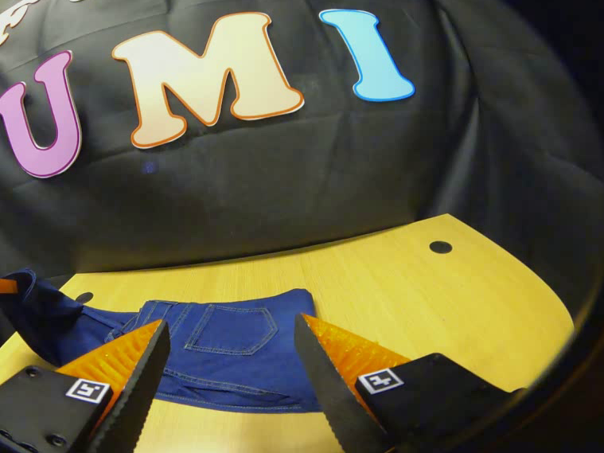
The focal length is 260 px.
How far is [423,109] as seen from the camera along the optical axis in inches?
19.17

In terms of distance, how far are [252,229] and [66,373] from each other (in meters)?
0.50

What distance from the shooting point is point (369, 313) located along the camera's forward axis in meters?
0.38

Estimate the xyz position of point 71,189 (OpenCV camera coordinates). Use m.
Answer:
(-0.517, -0.093, 0.394)

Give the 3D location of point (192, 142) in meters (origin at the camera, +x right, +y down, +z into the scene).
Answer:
(-0.201, -0.183, 0.426)

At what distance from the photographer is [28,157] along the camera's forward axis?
30.3cm

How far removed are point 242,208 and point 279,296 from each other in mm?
225

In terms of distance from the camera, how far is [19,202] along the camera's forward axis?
358 millimetres

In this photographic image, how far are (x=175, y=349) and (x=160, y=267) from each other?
1.124 feet

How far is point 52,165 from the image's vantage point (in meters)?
0.34

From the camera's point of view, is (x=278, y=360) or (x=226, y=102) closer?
(x=278, y=360)

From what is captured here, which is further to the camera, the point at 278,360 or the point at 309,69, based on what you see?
the point at 309,69

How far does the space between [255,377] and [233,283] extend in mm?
271

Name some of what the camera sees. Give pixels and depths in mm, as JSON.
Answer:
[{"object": "jeans", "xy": [230, 353], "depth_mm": 305}, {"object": "light wooden table", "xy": [436, 302], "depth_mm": 370}]

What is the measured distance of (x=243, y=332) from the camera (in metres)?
0.35

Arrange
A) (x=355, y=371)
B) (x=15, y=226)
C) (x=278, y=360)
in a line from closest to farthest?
(x=355, y=371) → (x=278, y=360) → (x=15, y=226)

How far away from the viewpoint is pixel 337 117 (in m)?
0.47

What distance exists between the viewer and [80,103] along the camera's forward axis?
1.021ft
